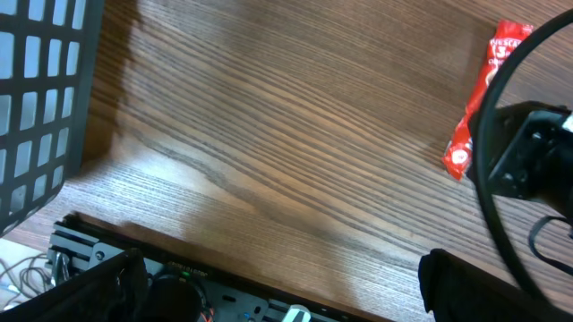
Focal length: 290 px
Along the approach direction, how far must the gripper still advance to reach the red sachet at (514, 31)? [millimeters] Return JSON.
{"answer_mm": 224}
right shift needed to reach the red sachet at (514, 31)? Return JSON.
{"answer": true}
